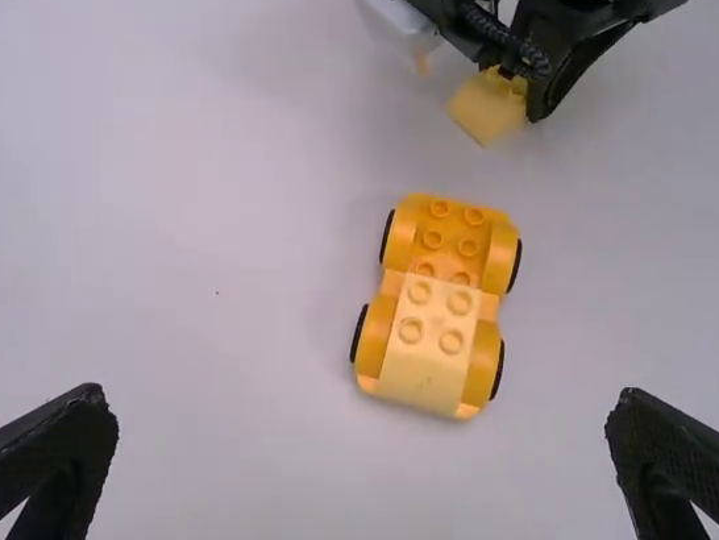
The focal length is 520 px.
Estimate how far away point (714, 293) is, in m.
0.239
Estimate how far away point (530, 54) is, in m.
0.192
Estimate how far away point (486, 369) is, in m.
0.197
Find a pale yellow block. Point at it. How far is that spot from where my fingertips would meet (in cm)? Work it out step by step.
Where the fingertips would meet: pixel (358, 415), depth ≈ 9.5 cm
Pale yellow block: pixel (433, 325), depth ≈ 19.7 cm
Forward = object depth − fingertip depth = 19.7 − 9.5 = 10.2 cm
Right of the fingertips ≈ 2.9 cm
Down from the fingertips ≈ 0.3 cm
Distance = √(forward² + right² + down²) = √(10.2² + 2.9² + 0.3²) = 10.6 cm
